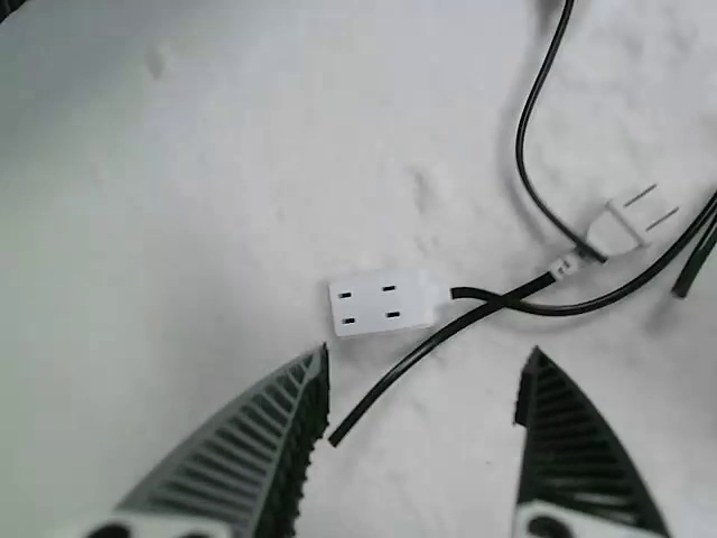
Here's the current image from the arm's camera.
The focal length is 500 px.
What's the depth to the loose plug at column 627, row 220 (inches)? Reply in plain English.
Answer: Looking through the camera, the loose plug at column 627, row 220 is about 8.3 inches away.
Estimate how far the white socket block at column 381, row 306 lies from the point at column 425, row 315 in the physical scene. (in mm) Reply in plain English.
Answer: A string stretched from the point at column 425, row 315 to the white socket block at column 381, row 306 would measure 20 millimeters.
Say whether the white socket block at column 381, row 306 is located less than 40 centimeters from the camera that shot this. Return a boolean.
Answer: True
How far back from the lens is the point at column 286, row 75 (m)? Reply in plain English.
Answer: The estimated depth of the point at column 286, row 75 from the camera is 0.279 meters.
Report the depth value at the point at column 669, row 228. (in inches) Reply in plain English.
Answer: The point at column 669, row 228 appears at a camera distance of 8.1 inches.
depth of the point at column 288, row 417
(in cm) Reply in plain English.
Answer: Relative to the camera, the point at column 288, row 417 sits at a depth of 10.1 centimeters.
